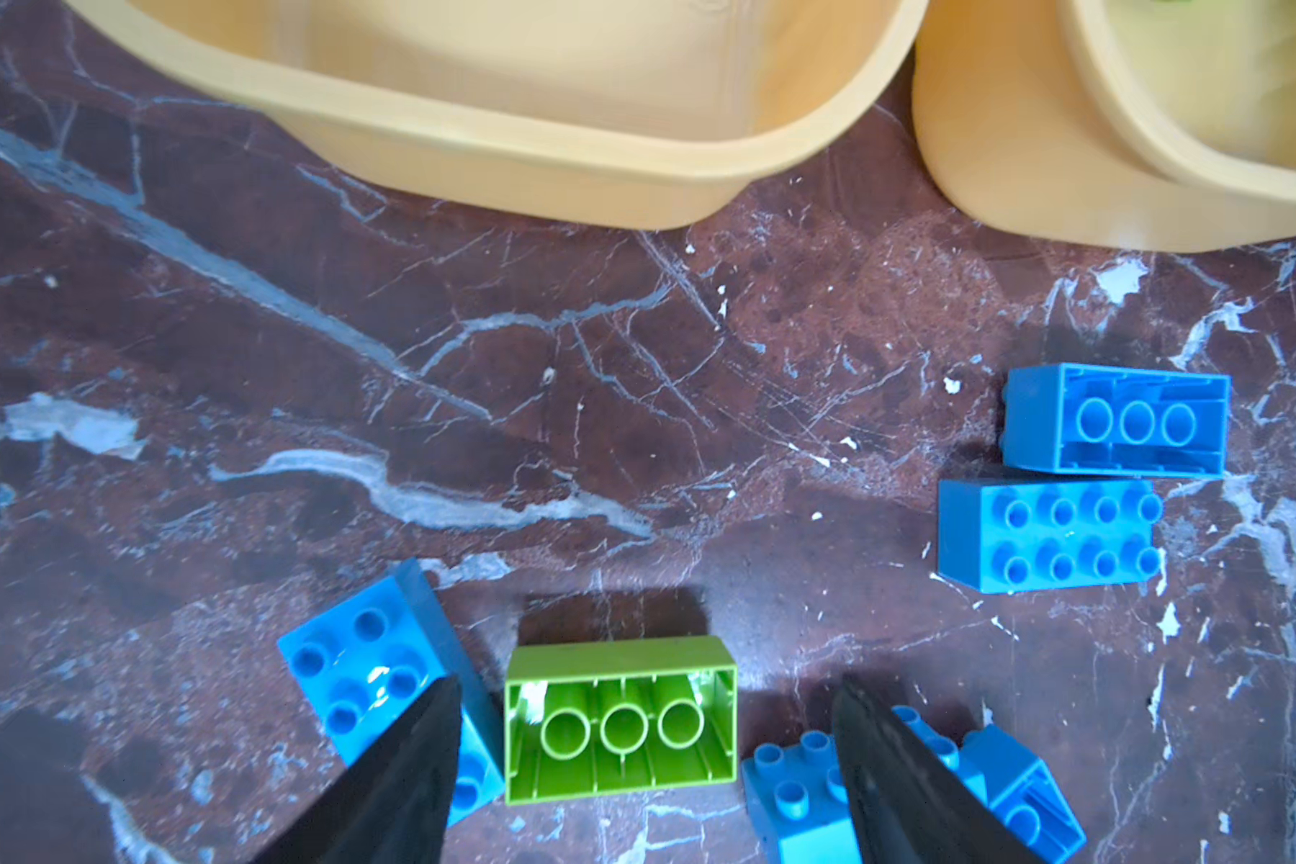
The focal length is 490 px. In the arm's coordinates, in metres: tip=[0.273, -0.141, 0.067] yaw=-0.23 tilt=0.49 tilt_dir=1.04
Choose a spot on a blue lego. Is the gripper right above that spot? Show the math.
Blue lego: pixel (1025, 535)
Spot straight below the gripper: (611, 601)
Error right in the picture ≈ 0.129 m
Error up in the picture ≈ 0.020 m
Picture right, in the arm's axes = (cos(yaw), sin(yaw)) = (cos(-0.23), sin(-0.23)) = (0.974, -0.228)
Picture up, in the arm's axes = (-sin(yaw), cos(yaw)) = (0.228, 0.974)
Move = error right × picture right + error up × picture up = 0.129 × (0.974, -0.228) + 0.020 × (0.228, 0.974) = (0.130, -0.010) m
Target = tip + move = (0.273, -0.141) + (0.130, -0.010) = (0.403, -0.151) m
Length of the move = √(0.130² + (-0.010)²) = 0.130 m
Lined up (within 0.02 m)? 0.130 ≥ 0.02, so no
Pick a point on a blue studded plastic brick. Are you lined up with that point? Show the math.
Blue studded plastic brick: pixel (1088, 418)
Spot straight below the gripper: (611, 601)
Error right in the picture ≈ 0.153 m
Error up in the picture ≈ 0.054 m
Picture right, in the arm's axes = (cos(yaw), sin(yaw)) = (cos(-0.23), sin(-0.23)) = (0.974, -0.228)
Picture up, in the arm's axes = (-sin(yaw), cos(yaw)) = (0.228, 0.974)
Move = error right × picture right + error up × picture up = 0.153 × (0.974, -0.228) + 0.054 × (0.228, 0.974) = (0.161, 0.018) m
Target = tip + move = (0.273, -0.141) + (0.161, 0.018) = (0.434, -0.123) m
Length of the move = √(0.161² + 0.018²) = 0.162 m
Lined up (within 0.02 m)? 0.162 ≥ 0.02, so no
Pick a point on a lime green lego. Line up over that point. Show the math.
Lime green lego: pixel (617, 712)
Spot straight below the gripper: (611, 601)
Error right in the picture ≈ 0.000 m
Error up in the picture ≈ -0.023 m
Picture right, in the arm's axes = (cos(yaw), sin(yaw)) = (cos(-0.23), sin(-0.23)) = (0.974, -0.228)
Picture up, in the arm's axes = (-sin(yaw), cos(yaw)) = (0.228, 0.974)
Move = error right × picture right + error up × picture up = 0.000 × (0.974, -0.228) + (-0.023) × (0.228, 0.974) = (-0.005, -0.022) m
Target = tip + move = (0.273, -0.141) + (-0.005, -0.022) = (0.268, -0.163) m
Length of the move = √((-0.005)² + (-0.022)²) = 0.023 m
Already lined up (within 0.02 m)? 0.023 ≥ 0.02, so no
